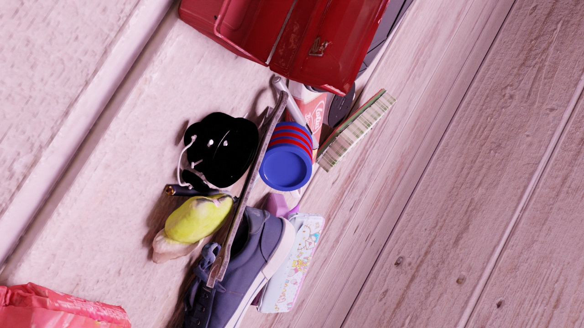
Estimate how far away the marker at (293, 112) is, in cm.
62.0
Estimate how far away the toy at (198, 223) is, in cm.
51.4
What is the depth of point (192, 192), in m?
0.535
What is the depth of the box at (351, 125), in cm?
86.1
